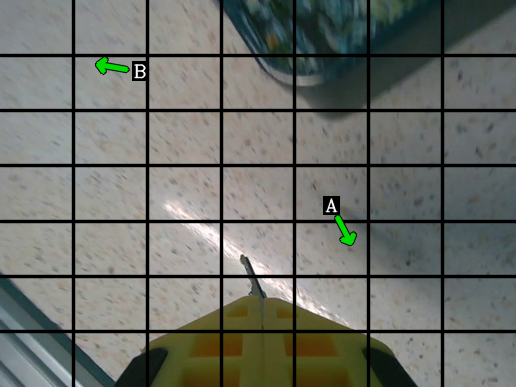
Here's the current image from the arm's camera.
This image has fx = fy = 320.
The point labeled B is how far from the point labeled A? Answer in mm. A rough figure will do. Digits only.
174
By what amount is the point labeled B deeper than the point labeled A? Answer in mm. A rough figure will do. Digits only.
38
